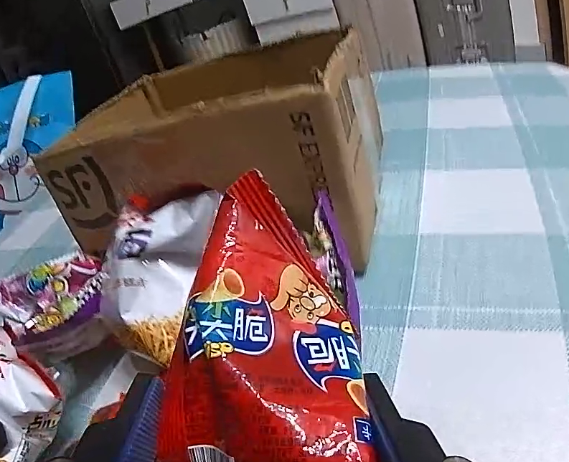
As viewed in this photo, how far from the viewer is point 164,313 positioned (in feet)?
0.590

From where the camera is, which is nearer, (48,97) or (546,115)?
(546,115)

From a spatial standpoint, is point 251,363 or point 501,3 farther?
point 501,3

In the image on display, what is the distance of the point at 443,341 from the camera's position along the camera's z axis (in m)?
0.200

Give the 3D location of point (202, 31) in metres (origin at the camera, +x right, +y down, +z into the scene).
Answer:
(-0.396, -1.018, 2.050)

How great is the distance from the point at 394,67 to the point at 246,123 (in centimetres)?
174.0

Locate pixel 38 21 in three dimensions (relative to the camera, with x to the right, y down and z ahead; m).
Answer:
(-1.347, -1.225, 2.005)

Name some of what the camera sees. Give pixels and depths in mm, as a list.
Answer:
- white bag (0,397): 186 mm
- red chip bag (273,367): 99 mm
- checked tablecloth (559,283): 205 mm

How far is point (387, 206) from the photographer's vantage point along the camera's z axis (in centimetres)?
30.7

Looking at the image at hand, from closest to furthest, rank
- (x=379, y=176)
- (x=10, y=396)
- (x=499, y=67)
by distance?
(x=10, y=396) < (x=379, y=176) < (x=499, y=67)

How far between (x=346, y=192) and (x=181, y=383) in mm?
144

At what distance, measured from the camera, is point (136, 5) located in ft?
6.114

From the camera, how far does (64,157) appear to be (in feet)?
0.862

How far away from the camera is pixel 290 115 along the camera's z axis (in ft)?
0.673

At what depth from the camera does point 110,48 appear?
6.649 feet

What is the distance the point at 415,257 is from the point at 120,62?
2251mm

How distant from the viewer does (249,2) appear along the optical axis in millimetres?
1759
